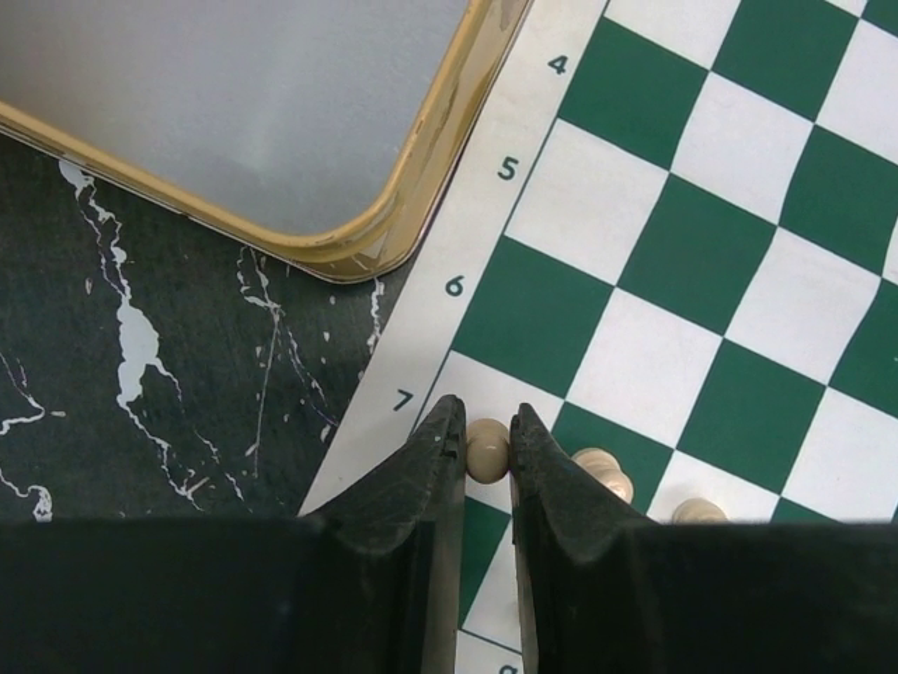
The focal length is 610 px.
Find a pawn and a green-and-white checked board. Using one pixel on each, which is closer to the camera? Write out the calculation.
Pawn: at (484, 431), depth ≈ 14.5 cm
Green-and-white checked board: at (762, 259), depth ≈ 18.4 cm
Comparison: 14.5 < 18.4
Answer: pawn
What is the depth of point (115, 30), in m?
0.170
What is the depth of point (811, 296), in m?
0.185
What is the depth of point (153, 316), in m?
0.171
